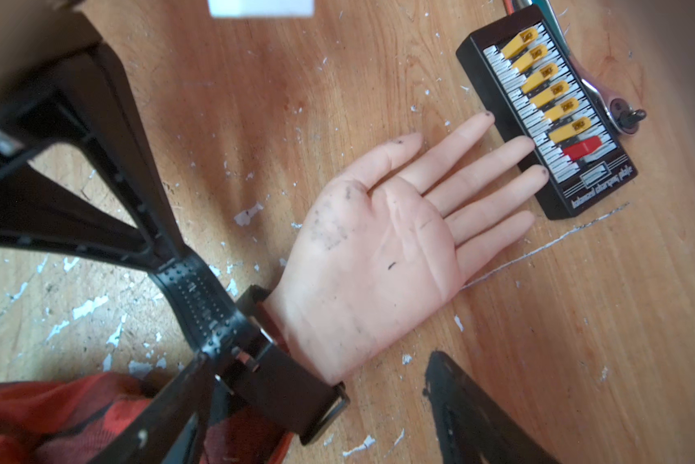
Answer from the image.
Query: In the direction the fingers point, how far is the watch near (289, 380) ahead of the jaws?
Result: 1.5 cm
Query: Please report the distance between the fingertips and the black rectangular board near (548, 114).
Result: 22.7 cm
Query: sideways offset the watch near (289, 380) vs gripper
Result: 1.4 cm to the left
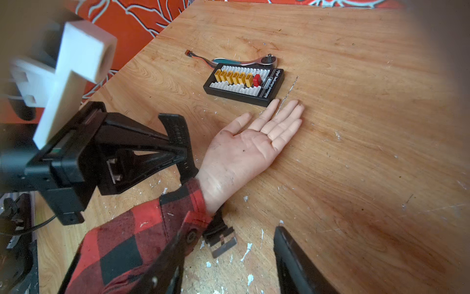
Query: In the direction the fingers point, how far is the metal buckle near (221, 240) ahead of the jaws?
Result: 7.1 cm
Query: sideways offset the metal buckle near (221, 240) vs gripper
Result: 1.2 cm to the left
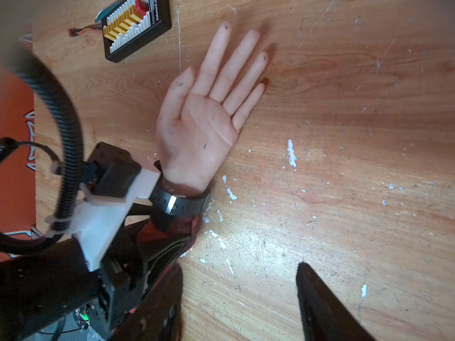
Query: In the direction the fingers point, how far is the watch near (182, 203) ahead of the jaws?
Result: 12.1 cm
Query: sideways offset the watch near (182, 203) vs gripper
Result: 6.9 cm to the left
